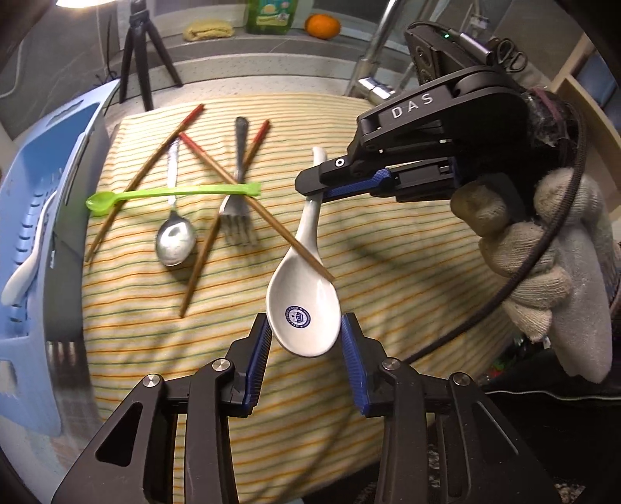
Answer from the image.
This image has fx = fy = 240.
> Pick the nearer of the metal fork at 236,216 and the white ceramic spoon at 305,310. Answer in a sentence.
The white ceramic spoon is closer.
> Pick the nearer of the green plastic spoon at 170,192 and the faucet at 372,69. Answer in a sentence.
The green plastic spoon is closer.
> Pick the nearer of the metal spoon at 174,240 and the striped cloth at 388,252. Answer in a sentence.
The metal spoon is closer.
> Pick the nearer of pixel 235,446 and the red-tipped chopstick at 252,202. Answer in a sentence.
Pixel 235,446 is closer.
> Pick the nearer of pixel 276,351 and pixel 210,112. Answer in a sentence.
Pixel 276,351 is closer.
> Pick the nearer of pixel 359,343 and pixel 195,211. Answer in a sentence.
Pixel 359,343 is closer.
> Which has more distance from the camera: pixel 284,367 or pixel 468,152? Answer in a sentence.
My answer is pixel 284,367.
